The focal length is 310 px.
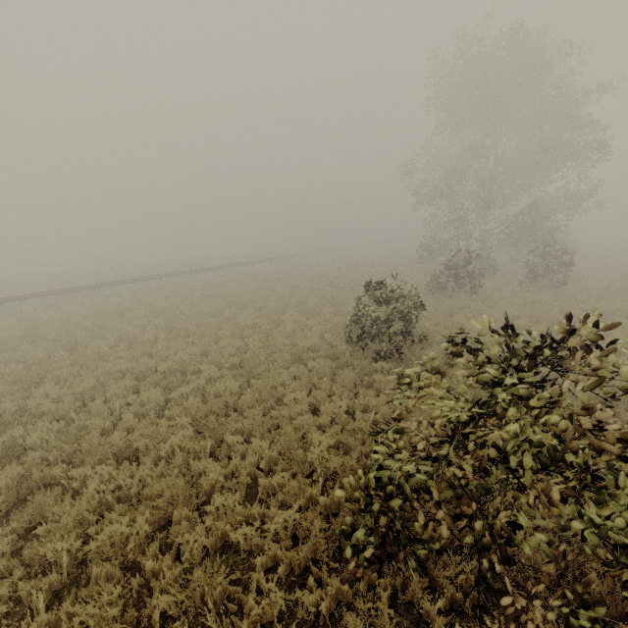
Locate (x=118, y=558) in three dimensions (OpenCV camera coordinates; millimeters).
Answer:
(-2874, 3594, 4609)

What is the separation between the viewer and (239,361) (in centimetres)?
1177

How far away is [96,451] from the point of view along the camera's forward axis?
668 cm

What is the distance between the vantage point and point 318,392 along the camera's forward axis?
838cm

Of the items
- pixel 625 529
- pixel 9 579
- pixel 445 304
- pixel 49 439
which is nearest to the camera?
pixel 625 529

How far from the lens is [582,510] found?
2920 mm

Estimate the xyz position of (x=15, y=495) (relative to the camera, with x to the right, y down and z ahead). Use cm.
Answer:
(-569, 345, 598)

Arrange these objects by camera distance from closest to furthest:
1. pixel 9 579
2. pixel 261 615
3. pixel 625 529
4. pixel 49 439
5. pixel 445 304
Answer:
1. pixel 625 529
2. pixel 261 615
3. pixel 9 579
4. pixel 49 439
5. pixel 445 304

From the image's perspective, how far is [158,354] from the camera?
11812 mm

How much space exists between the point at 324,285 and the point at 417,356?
1383 centimetres

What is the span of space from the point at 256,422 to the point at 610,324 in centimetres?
655

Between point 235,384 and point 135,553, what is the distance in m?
4.65

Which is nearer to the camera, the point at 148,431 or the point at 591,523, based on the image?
the point at 591,523

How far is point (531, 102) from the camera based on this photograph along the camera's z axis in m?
24.9

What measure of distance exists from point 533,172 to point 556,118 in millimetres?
4048

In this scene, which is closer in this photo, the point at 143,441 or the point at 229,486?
the point at 229,486

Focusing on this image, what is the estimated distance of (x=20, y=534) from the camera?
5.34m

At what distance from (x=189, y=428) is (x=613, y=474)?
7.45 m

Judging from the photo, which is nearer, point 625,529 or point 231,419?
point 625,529

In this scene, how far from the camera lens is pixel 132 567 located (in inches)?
186
